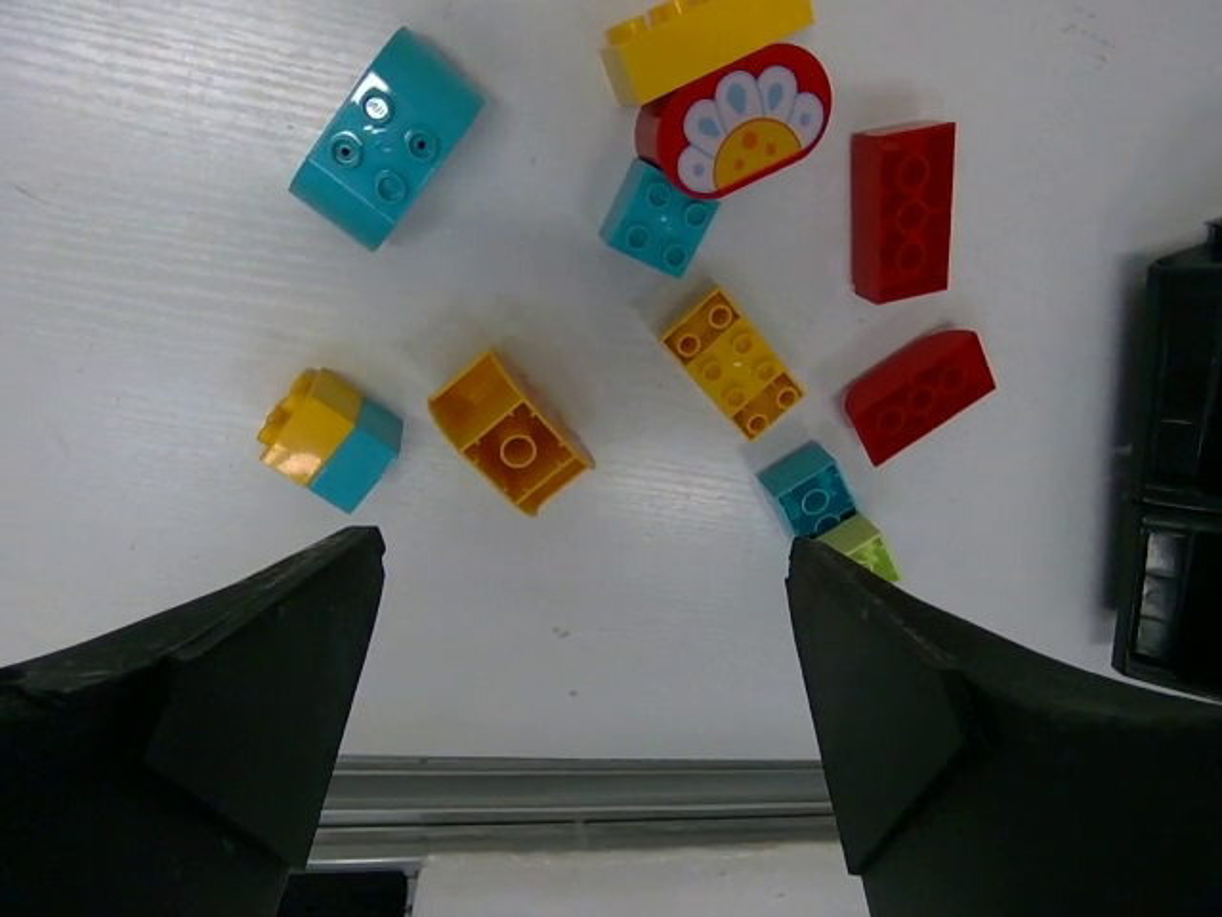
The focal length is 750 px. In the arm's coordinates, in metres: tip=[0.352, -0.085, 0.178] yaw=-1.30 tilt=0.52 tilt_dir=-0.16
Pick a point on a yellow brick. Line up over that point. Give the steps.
Yellow brick: pixel (312, 421)
Spot straight below the gripper: (509, 362)
Offset right in the image ≈ -0.071 m
Offset up in the image ≈ -0.018 m
Image right, in the arm's axes = (cos(yaw), sin(yaw)) = (cos(-1.30), sin(-1.30)) = (0.267, -0.964)
Image up, in the arm's axes = (-sin(yaw), cos(yaw)) = (0.964, 0.267)
Move = offset right × image right + offset up × image up = -0.071 × (0.267, -0.964) + (-0.018) × (0.964, 0.267) = (-0.036, 0.064) m
Target = tip + move = (0.352, -0.085) + (-0.036, 0.064) = (0.316, -0.021) m
Length of the move = √((-0.036)² + 0.064²) = 0.073 m
Lined up before the move (within 0.02 m)? 0.073 ≥ 0.02, so no
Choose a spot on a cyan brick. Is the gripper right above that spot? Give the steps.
Cyan brick: pixel (405, 115)
Spot straight below the gripper: (509, 362)
Offset right in the image ≈ -0.028 m
Offset up in the image ≈ 0.082 m
Image right, in the arm's axes = (cos(yaw), sin(yaw)) = (cos(-1.30), sin(-1.30)) = (0.267, -0.964)
Image up, in the arm's axes = (-sin(yaw), cos(yaw)) = (0.964, 0.267)
Move = offset right × image right + offset up × image up = -0.028 × (0.267, -0.964) + 0.082 × (0.964, 0.267) = (0.072, 0.049) m
Target = tip + move = (0.352, -0.085) + (0.072, 0.049) = (0.424, -0.036) m
Length of the move = √(0.072² + 0.049²) = 0.087 m
Lined up (within 0.02 m)? 0.087 ≥ 0.02, so no
